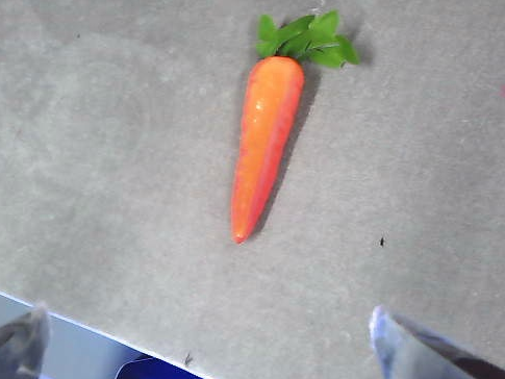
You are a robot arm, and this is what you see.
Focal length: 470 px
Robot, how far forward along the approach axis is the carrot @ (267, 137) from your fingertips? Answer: 22.5 cm
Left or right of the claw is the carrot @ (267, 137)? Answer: right
